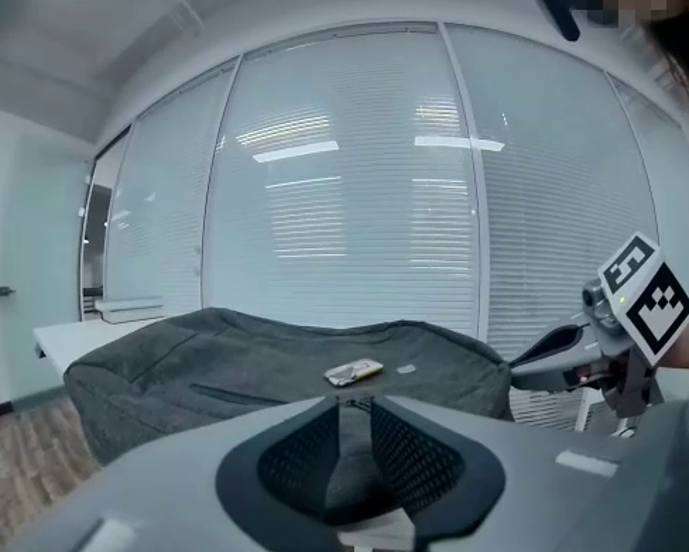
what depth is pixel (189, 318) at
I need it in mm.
278 mm

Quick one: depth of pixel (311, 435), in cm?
7.7 cm

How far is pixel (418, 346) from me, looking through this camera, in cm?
30.1 cm

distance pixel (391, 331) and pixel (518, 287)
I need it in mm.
559 mm

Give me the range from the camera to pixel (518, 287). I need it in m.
0.596 m

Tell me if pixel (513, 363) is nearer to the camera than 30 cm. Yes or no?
yes

